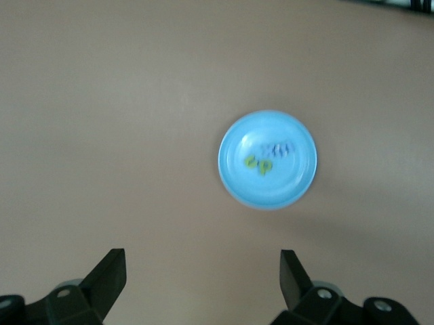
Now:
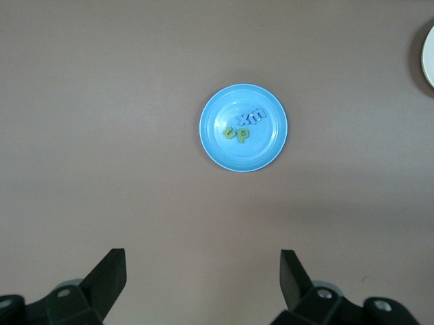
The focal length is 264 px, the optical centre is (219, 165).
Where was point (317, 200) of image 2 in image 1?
[333, 252]
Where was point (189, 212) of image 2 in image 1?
[191, 236]
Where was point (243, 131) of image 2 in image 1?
[265, 163]
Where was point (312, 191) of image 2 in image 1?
[330, 242]
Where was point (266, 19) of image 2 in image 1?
[316, 44]
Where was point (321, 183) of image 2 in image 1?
[342, 235]
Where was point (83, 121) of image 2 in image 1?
[99, 119]
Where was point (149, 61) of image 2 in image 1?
[179, 68]
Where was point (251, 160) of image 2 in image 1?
[269, 196]
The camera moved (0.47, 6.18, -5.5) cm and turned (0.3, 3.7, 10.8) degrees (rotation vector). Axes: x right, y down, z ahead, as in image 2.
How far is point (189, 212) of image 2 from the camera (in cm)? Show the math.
Same point in image 1: (191, 236)
Lens distortion: small
Without the rotation = (191, 236) rotated by (-0.3, -3.7, -10.8) degrees = (188, 244)
Shift in y = 244 - 212 = 32 px
Pixels from centre = 244 - 165 = 79 px
Depth = (focal length × move down - pixels from centre × move ahead) / shift = (264 × 6.18 - 79 × (-5.5)) / 32 = (1631.52 - (-434.5)) / 32 = 2066.02 / 32 = 64.6 cm
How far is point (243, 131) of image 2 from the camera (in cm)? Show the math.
Same point in image 1: (265, 163)
Lens distortion: small
Without the rotation = (265, 163) rotated by (-0.3, -3.7, -10.8) degrees = (247, 157)
Shift in y = 157 - 131 = 26 px
Pixels from centre = 157 - 165 = -8 px
Depth = (focal length × move down - pixels from centre × move ahead) / shift = (264 × 6.18 - (-8) × (-5.5)) / 26 = (1631.52 - 44) / 26 = 1587.52 / 26 = 61.1 cm
